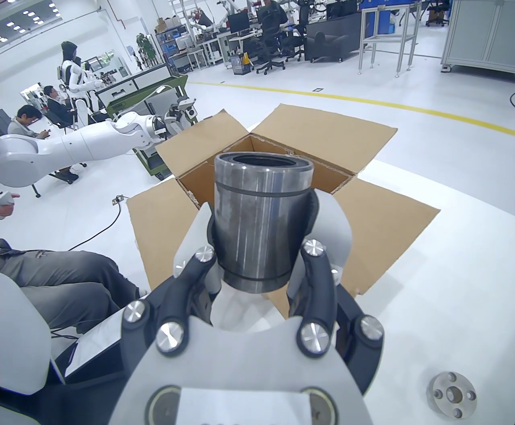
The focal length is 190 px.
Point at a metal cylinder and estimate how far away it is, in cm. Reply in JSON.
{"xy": [262, 192], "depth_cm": 8.0}
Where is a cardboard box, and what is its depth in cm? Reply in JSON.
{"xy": [385, 220], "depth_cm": 23.7}
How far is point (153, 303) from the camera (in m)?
0.078
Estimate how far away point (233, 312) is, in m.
0.382
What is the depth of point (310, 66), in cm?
376.3
